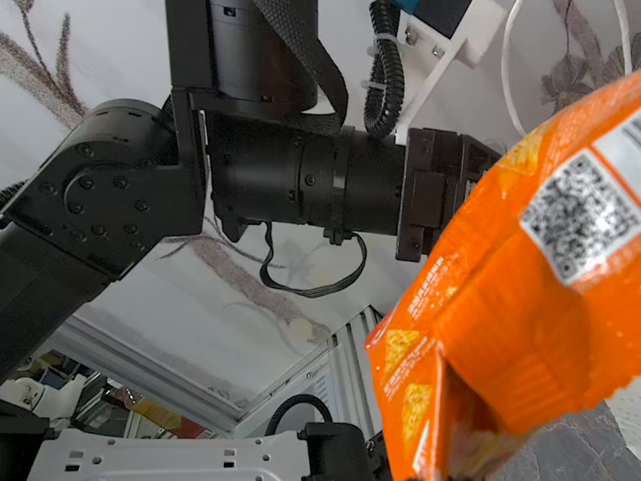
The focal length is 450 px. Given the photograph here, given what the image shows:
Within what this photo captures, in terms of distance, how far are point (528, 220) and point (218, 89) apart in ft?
0.657

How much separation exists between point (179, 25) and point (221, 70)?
0.080 feet

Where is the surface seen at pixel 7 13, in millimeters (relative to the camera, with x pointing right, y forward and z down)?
(-295, 536, -209)

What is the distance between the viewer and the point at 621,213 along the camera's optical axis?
0.201 ft

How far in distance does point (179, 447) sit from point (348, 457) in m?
0.139

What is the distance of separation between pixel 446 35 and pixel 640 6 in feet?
1.735

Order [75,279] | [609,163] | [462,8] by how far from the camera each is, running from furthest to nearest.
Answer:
[75,279] → [462,8] → [609,163]

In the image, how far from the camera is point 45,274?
271 mm

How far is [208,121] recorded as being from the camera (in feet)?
0.881

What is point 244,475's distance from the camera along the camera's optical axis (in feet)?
1.278

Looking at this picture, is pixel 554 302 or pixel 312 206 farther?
pixel 312 206

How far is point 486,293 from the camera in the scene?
2.95 inches

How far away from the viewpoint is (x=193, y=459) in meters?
0.390

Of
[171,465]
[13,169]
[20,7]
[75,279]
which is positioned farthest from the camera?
[13,169]

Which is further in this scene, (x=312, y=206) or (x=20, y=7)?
(x=20, y=7)

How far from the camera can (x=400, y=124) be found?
0.828 feet

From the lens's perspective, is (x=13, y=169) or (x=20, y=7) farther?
(x=13, y=169)

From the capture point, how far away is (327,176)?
25.9 cm

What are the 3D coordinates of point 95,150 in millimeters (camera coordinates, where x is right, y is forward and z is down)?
(-99, 242, -39)

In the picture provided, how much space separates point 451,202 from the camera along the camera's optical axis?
231 millimetres

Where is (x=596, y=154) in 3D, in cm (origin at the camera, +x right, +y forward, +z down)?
(4.4, 6.6, -1.3)

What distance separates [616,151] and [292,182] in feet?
0.686

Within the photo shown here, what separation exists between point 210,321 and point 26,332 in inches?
17.84
